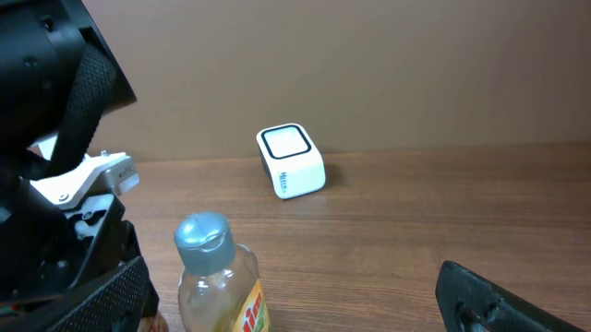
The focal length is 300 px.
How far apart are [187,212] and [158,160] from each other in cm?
29.2

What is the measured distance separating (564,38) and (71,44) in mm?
644

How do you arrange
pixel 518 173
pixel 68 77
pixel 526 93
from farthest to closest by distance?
pixel 526 93 → pixel 518 173 → pixel 68 77

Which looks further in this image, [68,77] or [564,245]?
[564,245]

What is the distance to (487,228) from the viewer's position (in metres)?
0.371

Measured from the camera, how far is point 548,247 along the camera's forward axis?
0.331 m

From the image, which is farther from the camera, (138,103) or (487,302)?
(138,103)

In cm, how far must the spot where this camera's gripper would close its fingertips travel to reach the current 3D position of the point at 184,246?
8.9

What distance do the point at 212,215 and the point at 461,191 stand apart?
407mm

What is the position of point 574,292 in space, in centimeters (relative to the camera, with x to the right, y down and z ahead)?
(26.4, 12.0, 27.8)

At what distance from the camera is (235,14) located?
0.540 m

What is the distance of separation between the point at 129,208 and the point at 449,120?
0.609 metres

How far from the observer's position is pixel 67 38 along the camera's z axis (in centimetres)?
11.3

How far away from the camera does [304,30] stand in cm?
53.3

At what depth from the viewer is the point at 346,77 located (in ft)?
1.832

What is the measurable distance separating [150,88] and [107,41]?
121 millimetres

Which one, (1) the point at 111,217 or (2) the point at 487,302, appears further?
(1) the point at 111,217

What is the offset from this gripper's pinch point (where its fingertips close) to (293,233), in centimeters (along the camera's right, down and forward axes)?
(0.1, 6.0, 31.9)

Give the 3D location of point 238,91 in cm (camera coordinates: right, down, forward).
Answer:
(-10.9, -15.0, 60.9)

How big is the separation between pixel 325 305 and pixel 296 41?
44.1 centimetres

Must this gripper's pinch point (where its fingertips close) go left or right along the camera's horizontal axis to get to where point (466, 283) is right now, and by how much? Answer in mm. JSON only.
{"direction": "right", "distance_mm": 47}

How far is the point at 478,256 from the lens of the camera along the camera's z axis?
332 mm

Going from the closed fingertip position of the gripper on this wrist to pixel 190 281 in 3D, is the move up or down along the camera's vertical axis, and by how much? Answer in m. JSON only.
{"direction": "down", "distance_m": 0.034}

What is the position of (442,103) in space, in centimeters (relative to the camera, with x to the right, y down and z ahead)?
(27.7, -11.3, 54.9)

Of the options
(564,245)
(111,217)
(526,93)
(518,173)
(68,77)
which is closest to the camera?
(68,77)

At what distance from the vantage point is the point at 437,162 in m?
0.539

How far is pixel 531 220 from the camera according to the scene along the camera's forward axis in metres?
0.373
